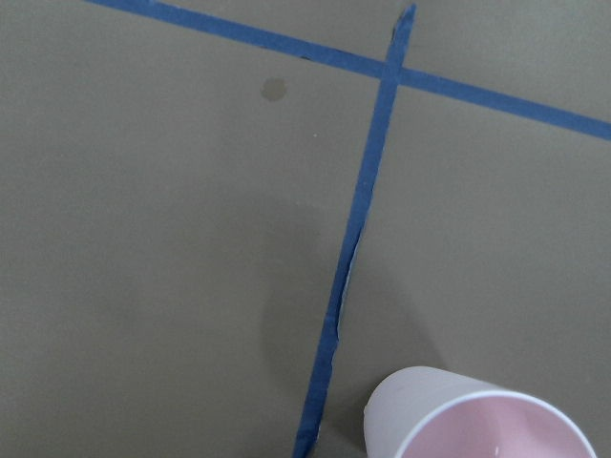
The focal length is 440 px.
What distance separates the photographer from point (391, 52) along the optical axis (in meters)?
0.243

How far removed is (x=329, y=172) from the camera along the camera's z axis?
0.773 ft

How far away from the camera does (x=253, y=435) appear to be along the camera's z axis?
0.224 meters

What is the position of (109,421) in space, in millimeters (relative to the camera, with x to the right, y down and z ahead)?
(-97, 94, 219)

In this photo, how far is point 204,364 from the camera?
22.4 cm

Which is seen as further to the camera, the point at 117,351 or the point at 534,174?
the point at 534,174

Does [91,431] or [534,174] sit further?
[534,174]

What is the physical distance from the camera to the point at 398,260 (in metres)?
0.235

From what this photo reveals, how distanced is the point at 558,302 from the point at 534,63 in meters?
0.133

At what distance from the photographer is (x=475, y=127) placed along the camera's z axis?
0.243m

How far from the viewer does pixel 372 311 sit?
0.761ft

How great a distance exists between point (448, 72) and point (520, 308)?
0.134 metres

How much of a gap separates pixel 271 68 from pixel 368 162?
0.073m

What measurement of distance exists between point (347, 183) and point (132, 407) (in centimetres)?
15.7

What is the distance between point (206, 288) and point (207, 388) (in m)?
0.050

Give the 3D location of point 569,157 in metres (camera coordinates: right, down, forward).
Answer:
(0.145, -0.041, 0.245)

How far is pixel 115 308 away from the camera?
0.223 m

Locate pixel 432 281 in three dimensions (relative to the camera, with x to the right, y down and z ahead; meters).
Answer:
(0.067, 0.026, 0.235)

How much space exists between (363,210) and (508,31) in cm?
13.1

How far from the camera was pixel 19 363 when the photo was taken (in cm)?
21.9
